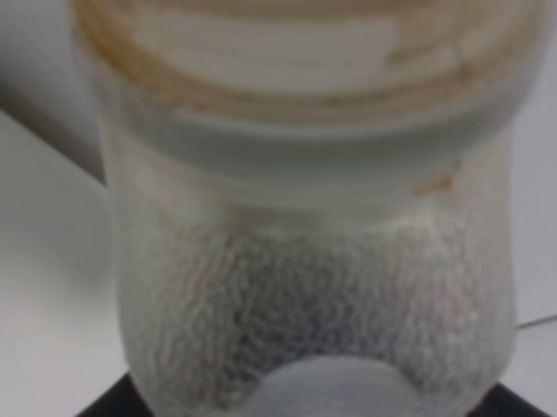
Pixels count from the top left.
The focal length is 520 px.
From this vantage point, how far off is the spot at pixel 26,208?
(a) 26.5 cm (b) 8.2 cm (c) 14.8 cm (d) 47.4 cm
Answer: (a)
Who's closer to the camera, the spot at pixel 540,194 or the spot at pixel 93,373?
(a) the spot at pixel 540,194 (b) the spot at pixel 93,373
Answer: (b)
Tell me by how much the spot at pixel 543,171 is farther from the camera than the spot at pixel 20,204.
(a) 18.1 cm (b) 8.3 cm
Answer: (b)
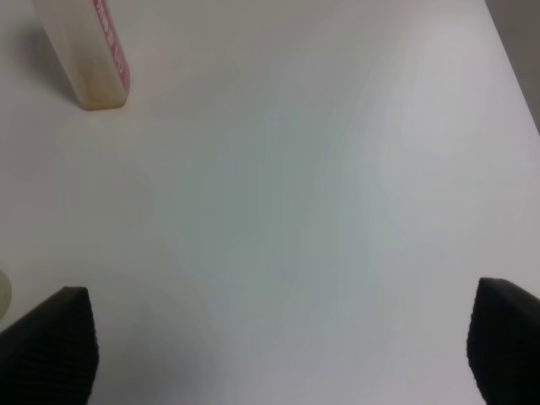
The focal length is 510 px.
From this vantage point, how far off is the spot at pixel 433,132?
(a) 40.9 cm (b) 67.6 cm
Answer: (a)
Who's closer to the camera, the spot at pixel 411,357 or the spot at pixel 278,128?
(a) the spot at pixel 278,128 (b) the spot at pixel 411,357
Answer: (b)
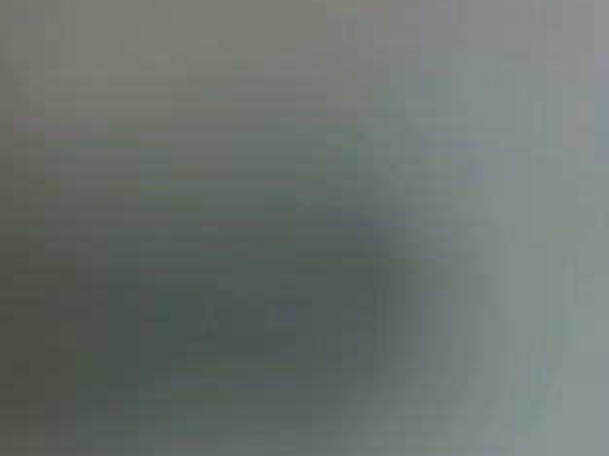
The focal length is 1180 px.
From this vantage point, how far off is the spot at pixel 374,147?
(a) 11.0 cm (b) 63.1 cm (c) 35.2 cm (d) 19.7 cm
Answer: (d)
